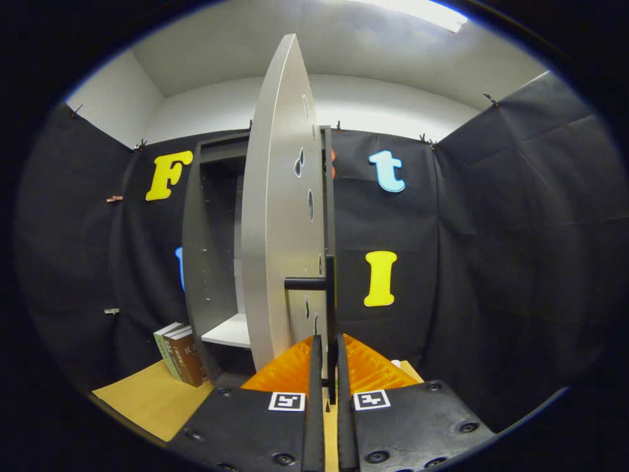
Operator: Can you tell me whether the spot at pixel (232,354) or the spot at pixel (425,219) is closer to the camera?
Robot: the spot at pixel (232,354)
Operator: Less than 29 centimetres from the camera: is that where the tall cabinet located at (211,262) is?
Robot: no
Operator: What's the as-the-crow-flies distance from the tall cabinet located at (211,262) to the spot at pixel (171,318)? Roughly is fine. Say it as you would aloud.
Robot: fifty-eight centimetres
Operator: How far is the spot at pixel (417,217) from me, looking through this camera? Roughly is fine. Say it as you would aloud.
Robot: one hundred two centimetres
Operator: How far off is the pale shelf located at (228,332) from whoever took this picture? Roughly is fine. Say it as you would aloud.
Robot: fifty-four centimetres
